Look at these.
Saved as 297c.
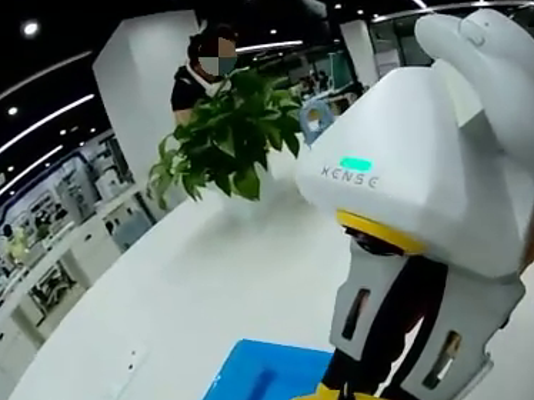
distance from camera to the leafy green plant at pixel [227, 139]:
57.8 cm
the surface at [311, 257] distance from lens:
48.5 cm
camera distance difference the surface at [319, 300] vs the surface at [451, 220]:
33.1 cm
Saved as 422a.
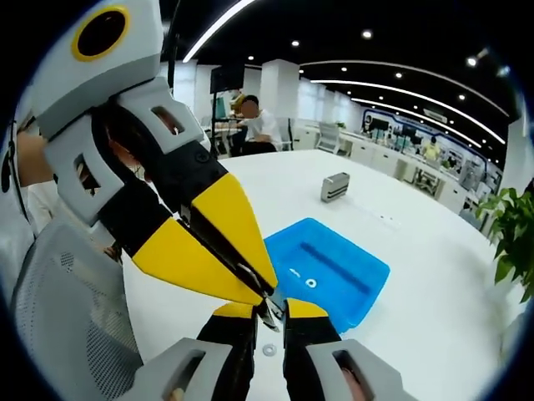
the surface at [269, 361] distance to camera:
14.7 cm
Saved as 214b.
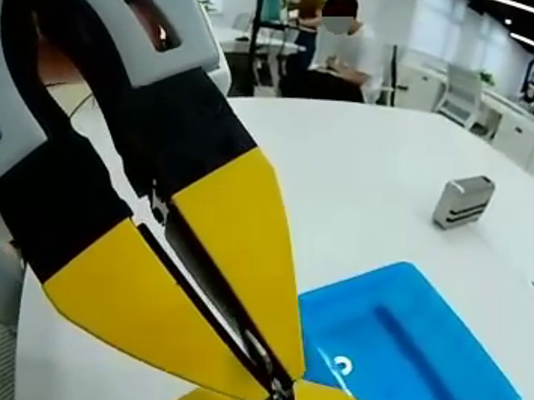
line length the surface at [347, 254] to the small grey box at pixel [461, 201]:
19.1 cm
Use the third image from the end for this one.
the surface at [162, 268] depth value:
72.4 cm
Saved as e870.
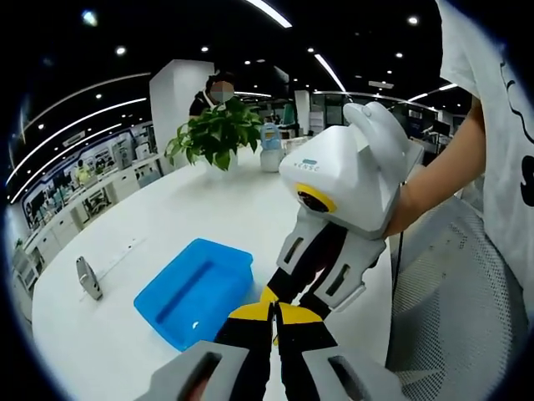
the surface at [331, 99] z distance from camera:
475.8 cm
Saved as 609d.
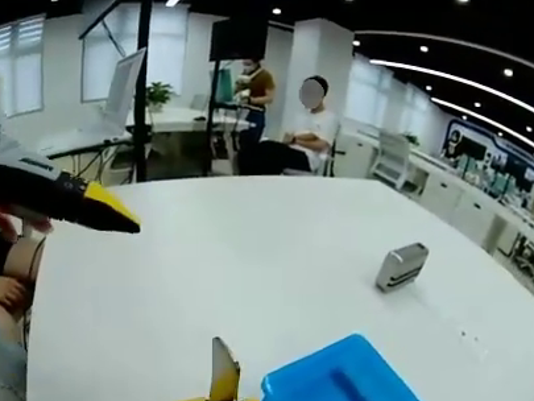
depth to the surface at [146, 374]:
21.2 cm
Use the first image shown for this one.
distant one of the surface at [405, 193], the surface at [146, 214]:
The surface at [146, 214]
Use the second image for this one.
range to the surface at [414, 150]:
329.6 cm
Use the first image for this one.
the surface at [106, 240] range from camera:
237.6 cm
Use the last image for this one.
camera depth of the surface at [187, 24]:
360.3 cm
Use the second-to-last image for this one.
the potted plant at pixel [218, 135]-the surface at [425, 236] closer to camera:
The surface at [425, 236]
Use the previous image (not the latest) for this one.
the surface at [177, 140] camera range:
56.2 cm
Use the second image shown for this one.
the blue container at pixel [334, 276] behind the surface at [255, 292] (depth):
19.5 cm
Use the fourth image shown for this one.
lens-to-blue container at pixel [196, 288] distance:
25.6 cm
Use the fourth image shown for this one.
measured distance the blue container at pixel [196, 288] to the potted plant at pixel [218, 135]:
45.0 cm
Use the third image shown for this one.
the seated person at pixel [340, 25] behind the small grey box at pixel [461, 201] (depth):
145.6 cm
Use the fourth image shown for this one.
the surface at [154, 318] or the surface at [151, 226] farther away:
The surface at [151, 226]
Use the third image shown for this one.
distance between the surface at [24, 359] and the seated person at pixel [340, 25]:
219.1 cm
